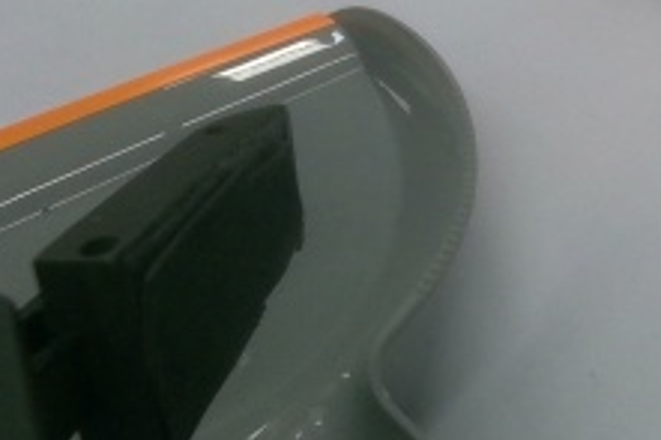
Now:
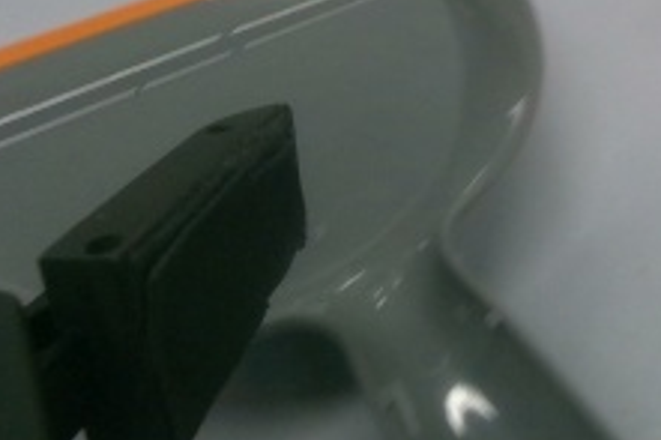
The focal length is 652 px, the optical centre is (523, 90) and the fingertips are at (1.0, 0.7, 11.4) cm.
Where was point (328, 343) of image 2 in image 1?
out of view
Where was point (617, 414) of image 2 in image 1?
out of view
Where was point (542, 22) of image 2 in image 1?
[473, 114]
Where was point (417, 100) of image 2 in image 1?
[352, 200]
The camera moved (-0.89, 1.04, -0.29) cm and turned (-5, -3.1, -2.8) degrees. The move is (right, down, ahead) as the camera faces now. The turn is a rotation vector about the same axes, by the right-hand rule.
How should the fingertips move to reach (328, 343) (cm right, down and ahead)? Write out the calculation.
Match in image 1: out of view, so can't triangulate
Estimated depth ≈ 14.6 cm
Right of the camera = (x - centre x) * depth / focal length = (328 - 523) * 14.6 / 652 = -4.4 cm
Down from the camera = (y - centre y) * depth / focal length = (343 - 90) * 14.6 / 652 = 5.7 cm
From the fingertips = (right, down, depth) - fingertips = (-4.4, 5.7, 14.6) - (1.0, 0.7, 11.4) = (-5.4, 5.0, 3.2) cm
Between the fingers? no
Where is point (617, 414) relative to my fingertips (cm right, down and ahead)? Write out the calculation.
Match in image 1: out of view, so can't triangulate
Estimated depth ≈ 14.2 cm
Right of the camera = (x - centre x) * depth / focal length = (617 - 523) * 14.2 / 652 = 2.0 cm
Down from the camera = (y - centre y) * depth / focal length = (414 - 90) * 14.2 / 652 = 7.1 cm
From the fingertips = (right, down, depth) - fingertips = (2.0, 7.1, 14.2) - (1.0, 0.7, 11.4) = (1.0, 6.4, 2.8) cm
Between the fingers? no
